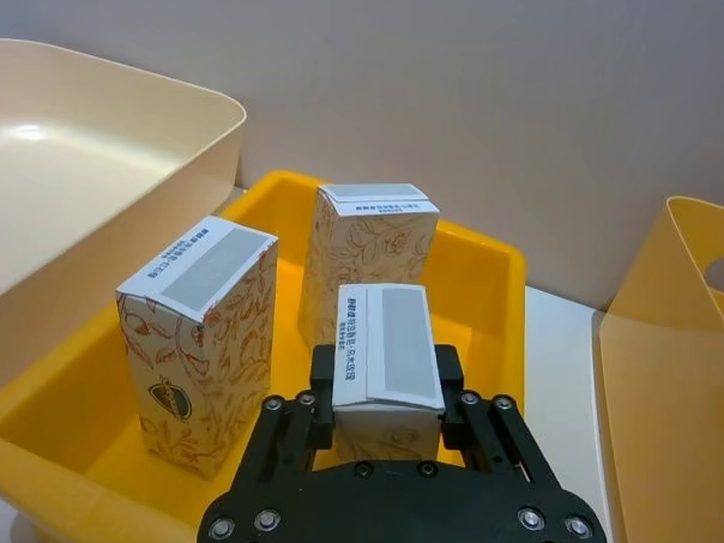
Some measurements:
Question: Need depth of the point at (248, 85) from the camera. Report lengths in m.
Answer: About 0.394 m.

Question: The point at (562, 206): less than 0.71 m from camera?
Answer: Yes.

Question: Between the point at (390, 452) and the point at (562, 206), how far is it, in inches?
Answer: About 11.4 in.

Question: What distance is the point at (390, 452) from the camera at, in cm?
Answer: About 15.6 cm.

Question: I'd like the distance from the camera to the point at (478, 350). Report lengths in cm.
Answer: About 29.0 cm.

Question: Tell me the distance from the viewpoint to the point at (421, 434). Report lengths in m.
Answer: About 0.152 m.

